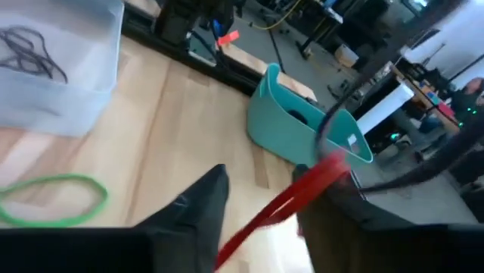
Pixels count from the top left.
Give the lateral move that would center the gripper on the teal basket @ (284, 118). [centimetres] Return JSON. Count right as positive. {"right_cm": 4.7}
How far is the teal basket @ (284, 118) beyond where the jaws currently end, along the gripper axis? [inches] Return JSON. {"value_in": 8.6}
